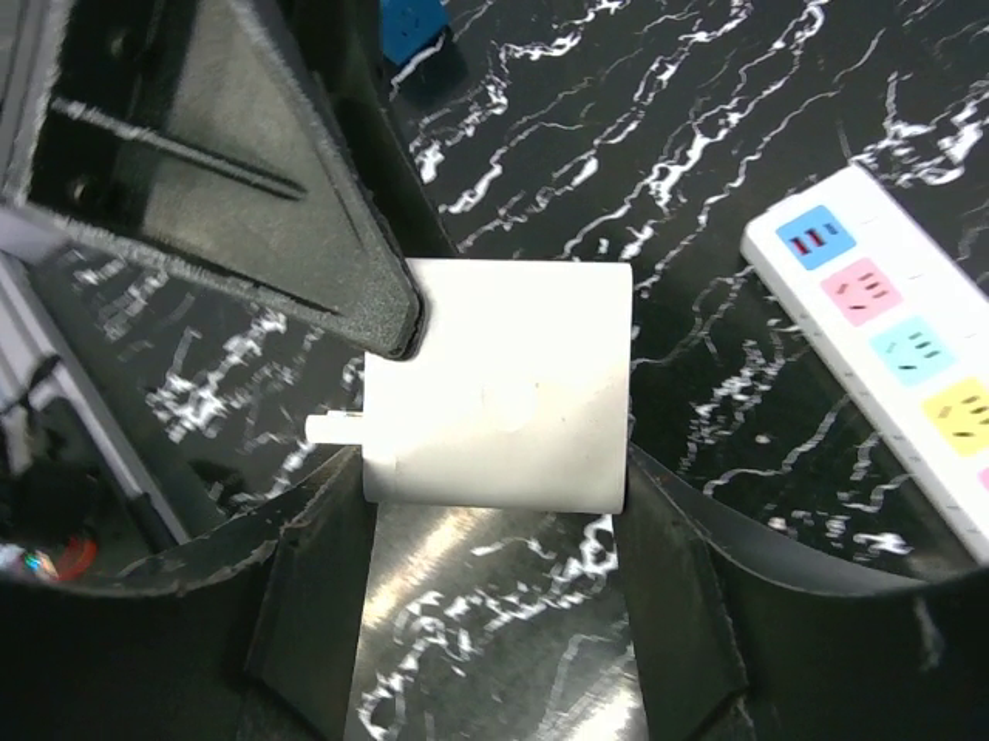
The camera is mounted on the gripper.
x, y, z in meters of the white adapter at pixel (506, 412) relative to the camera (x forward, y right, z up)?
Answer:
(0.124, 0.001, -0.007)
Taking the camera as the origin, where is the white power strip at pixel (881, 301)? Express it as x, y, z in meters along x forward, y right, z up.
Answer:
(0.335, 0.213, 0.042)
